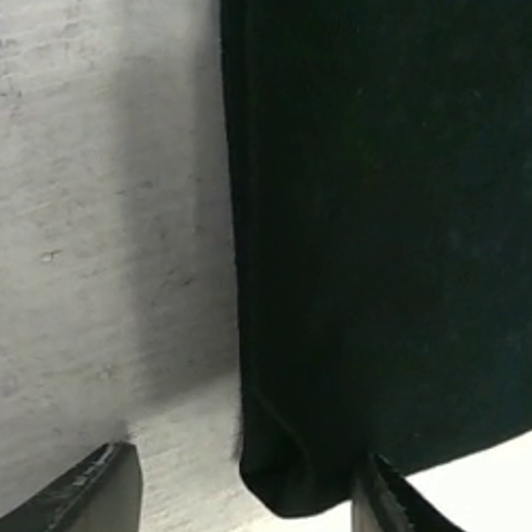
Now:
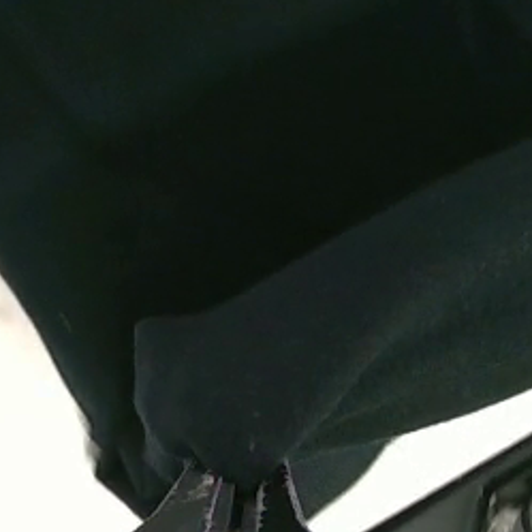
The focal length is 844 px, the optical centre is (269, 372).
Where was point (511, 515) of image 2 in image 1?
out of view
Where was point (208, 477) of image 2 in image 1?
on the gripper
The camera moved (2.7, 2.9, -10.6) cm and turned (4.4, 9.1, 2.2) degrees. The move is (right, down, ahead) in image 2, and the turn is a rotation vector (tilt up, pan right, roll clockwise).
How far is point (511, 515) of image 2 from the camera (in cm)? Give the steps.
Match in image 1: out of view, so can't triangulate
Estimated depth ≈ 53.6 cm
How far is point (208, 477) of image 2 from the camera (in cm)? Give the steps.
Match in image 1: it moves with the camera, so can't triangulate
Estimated depth ≈ 12.7 cm
